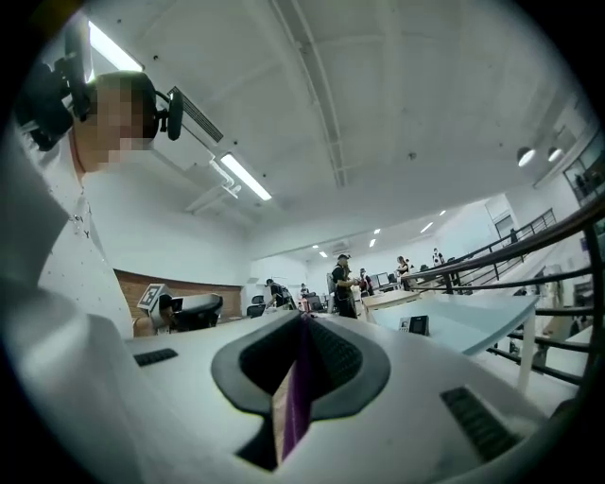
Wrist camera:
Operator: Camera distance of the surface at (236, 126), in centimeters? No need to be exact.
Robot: It's about 172 cm away.
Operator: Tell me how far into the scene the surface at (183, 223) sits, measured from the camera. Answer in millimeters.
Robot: 2329 mm, roughly.
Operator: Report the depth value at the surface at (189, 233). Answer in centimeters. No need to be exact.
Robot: Around 242 cm.
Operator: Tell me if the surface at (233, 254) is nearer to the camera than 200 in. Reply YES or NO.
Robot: YES
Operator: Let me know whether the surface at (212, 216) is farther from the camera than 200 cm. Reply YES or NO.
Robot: YES
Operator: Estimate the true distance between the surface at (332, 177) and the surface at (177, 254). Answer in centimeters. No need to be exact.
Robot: Estimated: 360 cm.
